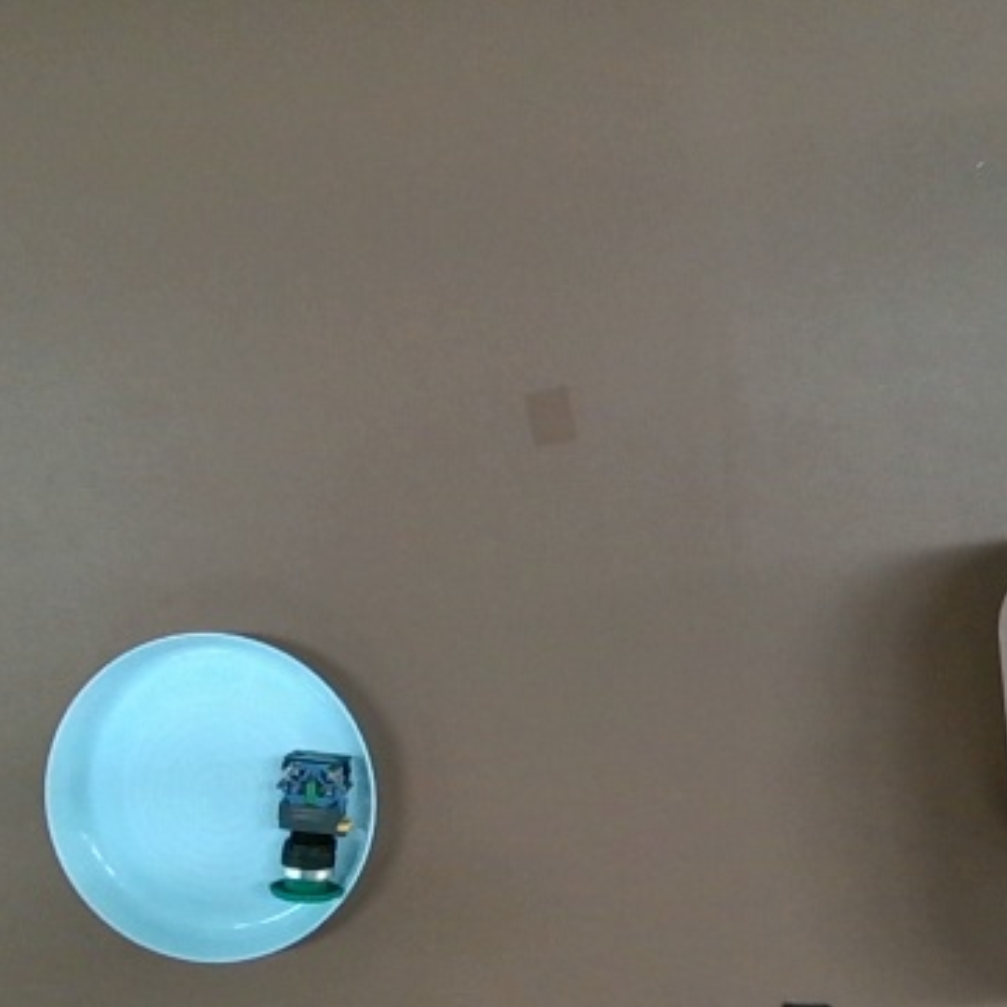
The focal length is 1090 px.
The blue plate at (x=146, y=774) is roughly 184mm across.
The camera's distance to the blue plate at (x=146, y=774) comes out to 612mm.
